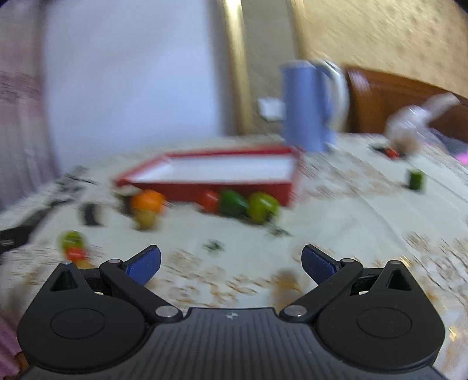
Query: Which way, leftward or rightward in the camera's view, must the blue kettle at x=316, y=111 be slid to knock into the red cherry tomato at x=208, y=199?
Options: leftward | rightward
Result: leftward
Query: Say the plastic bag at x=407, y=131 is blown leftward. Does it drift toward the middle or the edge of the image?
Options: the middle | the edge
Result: the middle
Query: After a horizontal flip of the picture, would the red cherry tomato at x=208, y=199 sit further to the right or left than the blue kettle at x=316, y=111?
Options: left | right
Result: right
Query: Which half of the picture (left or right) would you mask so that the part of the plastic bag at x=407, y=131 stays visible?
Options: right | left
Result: left
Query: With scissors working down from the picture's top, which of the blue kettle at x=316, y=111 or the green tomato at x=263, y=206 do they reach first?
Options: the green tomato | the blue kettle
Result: the blue kettle
